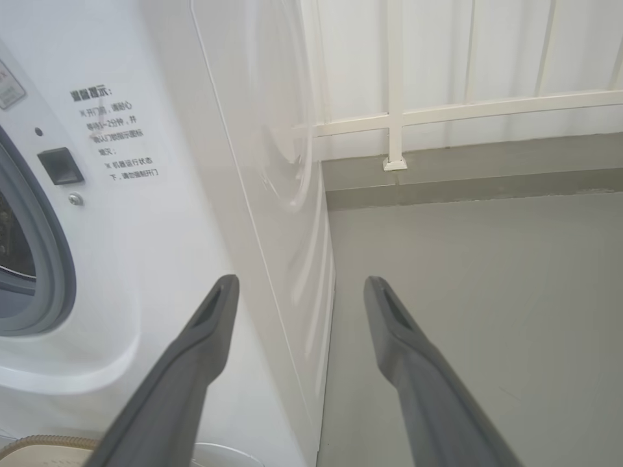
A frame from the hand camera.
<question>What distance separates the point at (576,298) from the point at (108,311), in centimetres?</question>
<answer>77.7 cm.</answer>
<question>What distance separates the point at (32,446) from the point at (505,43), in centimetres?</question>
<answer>133.1 cm.</answer>
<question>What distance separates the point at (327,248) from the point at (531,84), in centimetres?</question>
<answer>81.0 cm.</answer>
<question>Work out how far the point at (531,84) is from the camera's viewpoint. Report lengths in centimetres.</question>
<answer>96.9 cm.</answer>
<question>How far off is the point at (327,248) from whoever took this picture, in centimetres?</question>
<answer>67.5 cm.</answer>
